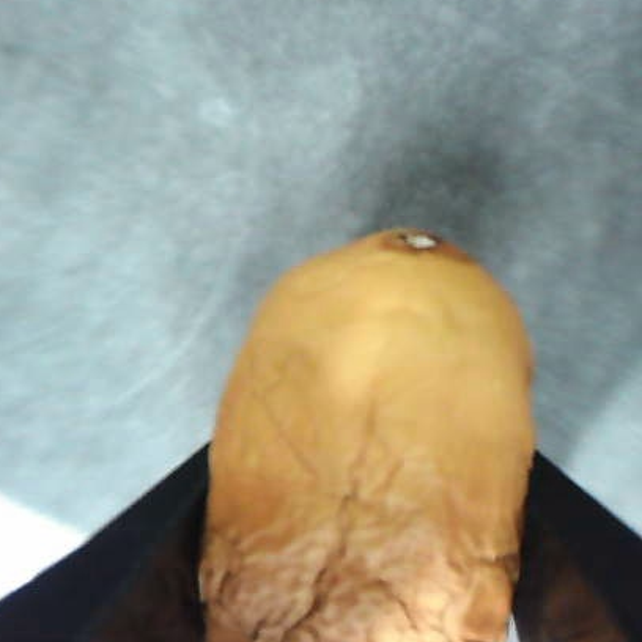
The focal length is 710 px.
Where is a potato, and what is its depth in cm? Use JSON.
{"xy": [365, 450], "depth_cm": 8.2}
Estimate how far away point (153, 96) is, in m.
0.140
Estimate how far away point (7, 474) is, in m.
0.181
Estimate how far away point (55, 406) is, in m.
0.171
